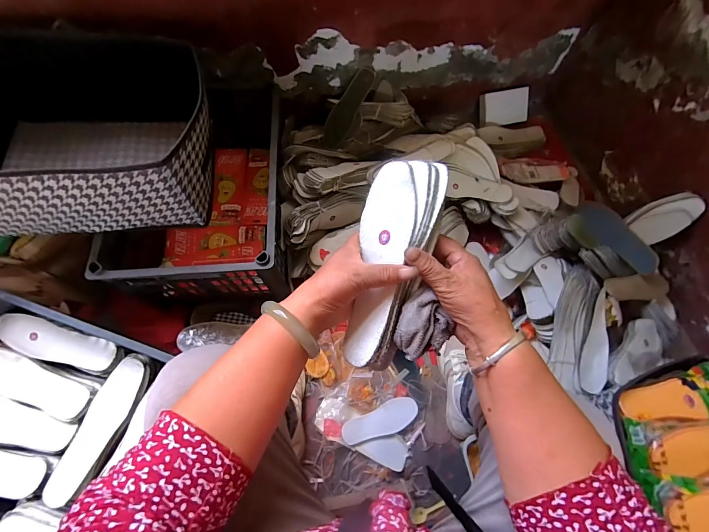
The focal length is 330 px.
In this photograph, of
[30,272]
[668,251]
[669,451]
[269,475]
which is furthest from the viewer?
[668,251]

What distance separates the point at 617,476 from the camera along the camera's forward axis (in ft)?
0.849

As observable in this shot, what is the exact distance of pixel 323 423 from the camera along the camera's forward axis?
2.374 feet

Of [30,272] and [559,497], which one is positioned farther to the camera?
[30,272]

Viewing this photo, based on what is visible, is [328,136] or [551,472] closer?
[551,472]

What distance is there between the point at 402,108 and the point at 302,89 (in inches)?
11.06

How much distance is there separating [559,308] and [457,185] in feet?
1.266

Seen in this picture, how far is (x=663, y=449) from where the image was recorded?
18.58 inches

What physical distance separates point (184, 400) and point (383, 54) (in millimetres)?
919

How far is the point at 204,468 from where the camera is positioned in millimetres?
257

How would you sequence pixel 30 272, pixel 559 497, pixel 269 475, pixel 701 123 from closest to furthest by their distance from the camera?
pixel 559 497 → pixel 269 475 → pixel 30 272 → pixel 701 123

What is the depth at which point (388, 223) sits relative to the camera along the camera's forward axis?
34.3 centimetres

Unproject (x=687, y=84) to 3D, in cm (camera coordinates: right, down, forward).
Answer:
(77.4, -42.1, 75.9)

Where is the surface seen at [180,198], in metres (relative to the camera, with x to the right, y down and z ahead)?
(-0.296, -0.114, 0.555)

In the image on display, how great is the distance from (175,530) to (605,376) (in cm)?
76.8

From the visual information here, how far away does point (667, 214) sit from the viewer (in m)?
0.796

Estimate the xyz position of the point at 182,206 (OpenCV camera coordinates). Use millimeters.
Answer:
(-301, -104, 572)

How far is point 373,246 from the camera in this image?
13.99 inches

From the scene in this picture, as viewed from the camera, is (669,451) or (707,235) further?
(707,235)

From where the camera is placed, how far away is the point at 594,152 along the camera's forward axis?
102.4cm

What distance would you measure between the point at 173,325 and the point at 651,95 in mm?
1346

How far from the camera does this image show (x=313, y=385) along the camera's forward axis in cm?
76.8

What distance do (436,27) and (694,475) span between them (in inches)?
39.93
